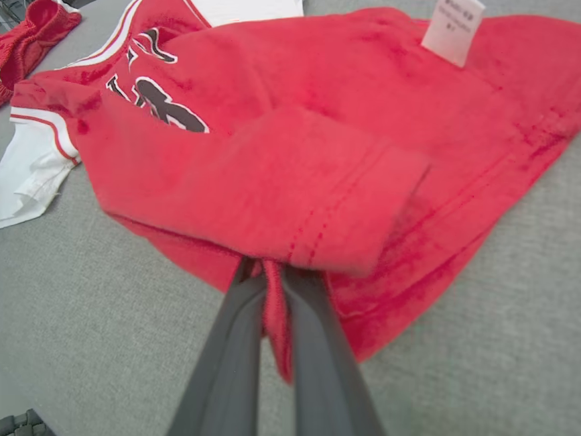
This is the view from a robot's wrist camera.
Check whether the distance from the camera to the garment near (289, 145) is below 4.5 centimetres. No.
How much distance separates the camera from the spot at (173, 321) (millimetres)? 168 millimetres.
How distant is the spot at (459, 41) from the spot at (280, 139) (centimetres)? 10.7 centimetres.
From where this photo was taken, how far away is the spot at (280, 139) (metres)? 0.110 metres.
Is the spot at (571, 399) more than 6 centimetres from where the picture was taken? Yes.
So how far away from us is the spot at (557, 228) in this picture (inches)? 5.1 inches.
